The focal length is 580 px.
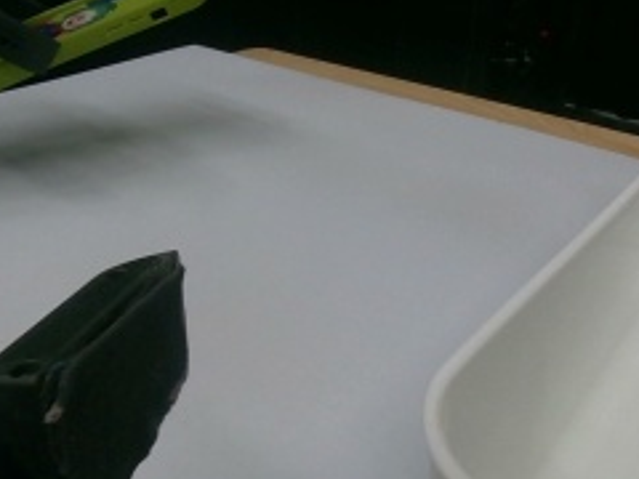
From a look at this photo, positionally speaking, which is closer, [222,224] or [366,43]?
[222,224]

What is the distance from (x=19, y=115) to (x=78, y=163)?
0.13 metres

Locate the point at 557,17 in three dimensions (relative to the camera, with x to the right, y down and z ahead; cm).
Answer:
(78.6, -73.3, 185.0)

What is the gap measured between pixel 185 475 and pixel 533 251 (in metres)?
0.20

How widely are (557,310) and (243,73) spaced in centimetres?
51.4

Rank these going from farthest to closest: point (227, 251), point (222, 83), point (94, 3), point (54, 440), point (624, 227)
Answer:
point (222, 83) → point (94, 3) → point (227, 251) → point (624, 227) → point (54, 440)

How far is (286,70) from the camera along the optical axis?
0.60 meters

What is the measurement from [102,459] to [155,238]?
270 millimetres

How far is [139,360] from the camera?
0.261 ft

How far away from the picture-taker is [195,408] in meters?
0.23

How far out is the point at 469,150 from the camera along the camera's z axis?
41.5cm

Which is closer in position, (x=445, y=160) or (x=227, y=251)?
(x=227, y=251)

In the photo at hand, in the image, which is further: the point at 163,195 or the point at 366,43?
the point at 366,43

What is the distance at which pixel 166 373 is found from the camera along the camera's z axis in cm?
8.8

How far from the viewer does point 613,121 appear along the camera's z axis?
6.701 ft

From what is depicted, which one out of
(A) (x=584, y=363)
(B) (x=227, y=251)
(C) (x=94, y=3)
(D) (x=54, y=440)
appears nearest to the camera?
(D) (x=54, y=440)

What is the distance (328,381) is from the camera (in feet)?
0.76

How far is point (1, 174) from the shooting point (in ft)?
1.35

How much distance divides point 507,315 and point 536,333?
0.071ft

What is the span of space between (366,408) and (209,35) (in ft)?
4.59

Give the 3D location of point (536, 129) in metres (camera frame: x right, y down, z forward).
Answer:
(0.189, -0.096, 0.490)

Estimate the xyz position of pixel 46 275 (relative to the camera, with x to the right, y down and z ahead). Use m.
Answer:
(-0.139, 0.019, 0.308)

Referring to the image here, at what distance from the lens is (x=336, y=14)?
1.59 meters
